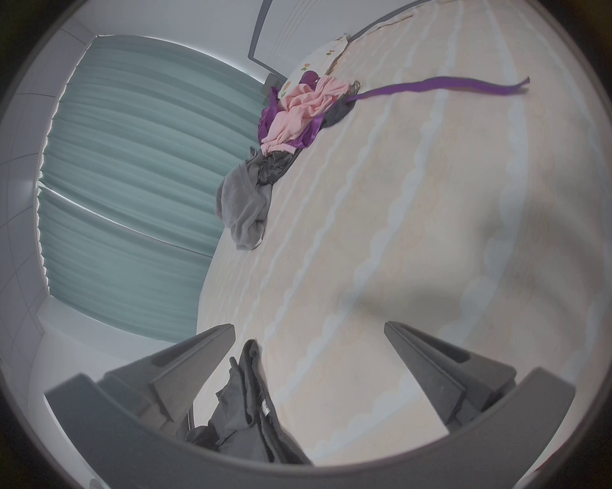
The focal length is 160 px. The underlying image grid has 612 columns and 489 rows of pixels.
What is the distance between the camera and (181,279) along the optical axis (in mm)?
1532

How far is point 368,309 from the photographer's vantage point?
0.114 metres

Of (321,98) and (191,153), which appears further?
(191,153)

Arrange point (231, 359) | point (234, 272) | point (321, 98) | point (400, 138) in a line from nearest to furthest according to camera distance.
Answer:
point (400, 138)
point (231, 359)
point (321, 98)
point (234, 272)

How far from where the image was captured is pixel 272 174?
40.4 cm

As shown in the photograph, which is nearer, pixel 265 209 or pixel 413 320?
pixel 413 320

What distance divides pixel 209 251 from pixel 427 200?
5.893ft

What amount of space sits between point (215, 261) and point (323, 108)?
3.316 feet

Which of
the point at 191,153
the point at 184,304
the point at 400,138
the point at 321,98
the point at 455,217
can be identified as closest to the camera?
the point at 455,217

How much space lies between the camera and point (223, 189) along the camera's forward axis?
1.239ft

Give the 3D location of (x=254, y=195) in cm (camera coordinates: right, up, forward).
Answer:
(-12.6, 12.1, 38.5)

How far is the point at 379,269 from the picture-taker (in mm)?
118

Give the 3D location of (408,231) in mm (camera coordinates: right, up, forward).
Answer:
(74, 9, 107)

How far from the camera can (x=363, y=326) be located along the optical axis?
0.368ft

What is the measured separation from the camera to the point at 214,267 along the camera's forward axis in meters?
0.961

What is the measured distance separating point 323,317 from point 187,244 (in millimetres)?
1735

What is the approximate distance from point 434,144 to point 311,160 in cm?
21.2

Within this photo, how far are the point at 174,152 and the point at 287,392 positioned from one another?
1.682 meters

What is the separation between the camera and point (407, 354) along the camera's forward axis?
0.207 feet

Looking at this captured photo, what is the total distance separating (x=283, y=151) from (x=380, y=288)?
381mm

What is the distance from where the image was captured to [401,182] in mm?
122

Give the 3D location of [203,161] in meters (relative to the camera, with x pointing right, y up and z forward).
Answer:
(-0.880, 0.710, 1.185)

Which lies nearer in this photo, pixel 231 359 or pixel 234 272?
pixel 231 359
